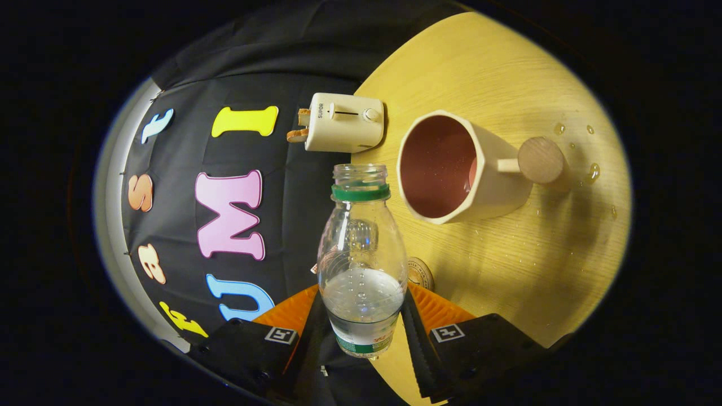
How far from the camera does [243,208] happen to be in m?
0.561

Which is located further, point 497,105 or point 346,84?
point 346,84

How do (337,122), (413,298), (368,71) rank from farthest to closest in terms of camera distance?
(368,71), (337,122), (413,298)

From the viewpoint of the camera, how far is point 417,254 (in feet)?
1.014

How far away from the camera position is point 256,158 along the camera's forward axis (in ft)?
1.882

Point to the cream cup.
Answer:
(454,169)

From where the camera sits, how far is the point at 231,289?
0.537 m

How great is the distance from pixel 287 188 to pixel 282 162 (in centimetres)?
11.4

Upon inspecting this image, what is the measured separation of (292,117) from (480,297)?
83.8 cm

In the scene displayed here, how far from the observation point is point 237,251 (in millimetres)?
553

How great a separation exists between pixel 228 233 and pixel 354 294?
0.674 meters

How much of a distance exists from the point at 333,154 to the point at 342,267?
0.645 m

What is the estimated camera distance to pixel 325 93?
0.292 m

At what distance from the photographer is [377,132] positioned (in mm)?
339

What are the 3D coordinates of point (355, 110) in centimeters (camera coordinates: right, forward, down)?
(-2.0, 31.1, -22.3)

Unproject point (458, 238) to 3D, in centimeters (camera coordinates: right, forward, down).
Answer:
(12.3, 22.3, 4.2)

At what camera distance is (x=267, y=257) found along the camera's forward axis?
23.36 inches

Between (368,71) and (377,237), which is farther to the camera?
(368,71)
